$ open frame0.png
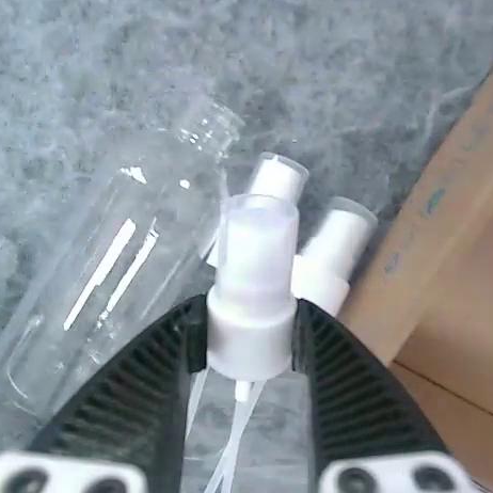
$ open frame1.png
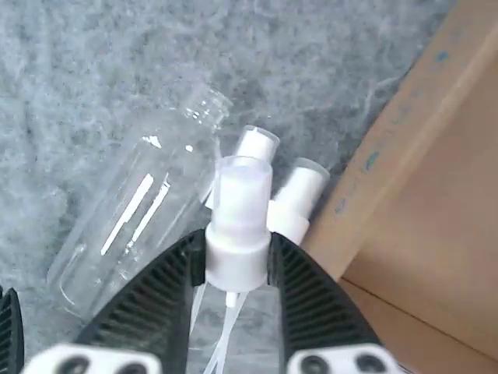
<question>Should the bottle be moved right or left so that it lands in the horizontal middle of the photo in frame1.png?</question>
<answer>right</answer>
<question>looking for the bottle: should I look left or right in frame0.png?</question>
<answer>left</answer>
